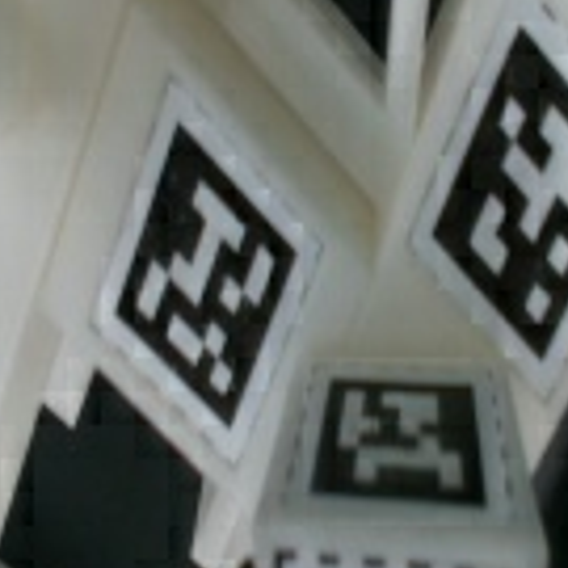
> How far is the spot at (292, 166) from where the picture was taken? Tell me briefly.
Its depth is about 9.5cm.
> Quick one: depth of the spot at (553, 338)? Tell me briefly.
The camera is 9.4cm from the spot at (553, 338).
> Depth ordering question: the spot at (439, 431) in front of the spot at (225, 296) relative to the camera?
Yes
